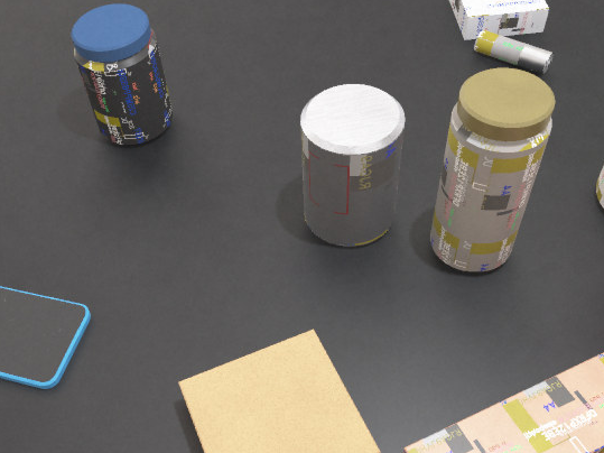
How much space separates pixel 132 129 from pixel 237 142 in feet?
0.32

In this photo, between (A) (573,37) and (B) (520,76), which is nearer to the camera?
(B) (520,76)

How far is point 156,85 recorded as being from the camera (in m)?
0.62

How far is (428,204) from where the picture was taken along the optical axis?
0.60 m

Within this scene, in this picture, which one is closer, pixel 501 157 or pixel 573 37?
pixel 501 157

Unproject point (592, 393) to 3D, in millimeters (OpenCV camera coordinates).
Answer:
(177, 102, 451)

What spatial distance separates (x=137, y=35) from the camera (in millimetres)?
583

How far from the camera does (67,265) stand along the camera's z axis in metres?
0.57

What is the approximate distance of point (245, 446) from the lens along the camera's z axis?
44.0 cm

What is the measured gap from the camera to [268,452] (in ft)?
1.44

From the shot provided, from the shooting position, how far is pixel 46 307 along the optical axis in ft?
1.75

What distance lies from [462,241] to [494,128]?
0.11 m

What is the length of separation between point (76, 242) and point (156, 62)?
173 mm

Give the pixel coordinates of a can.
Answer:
(351, 163)

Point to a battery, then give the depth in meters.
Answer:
[513, 52], 0.697 meters

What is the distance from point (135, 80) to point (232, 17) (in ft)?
0.73

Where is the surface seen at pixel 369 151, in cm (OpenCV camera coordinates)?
(4.5, -5.1, 49.1)

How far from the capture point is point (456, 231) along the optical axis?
0.52 meters

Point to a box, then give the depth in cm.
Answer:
(278, 427), 44.8 cm
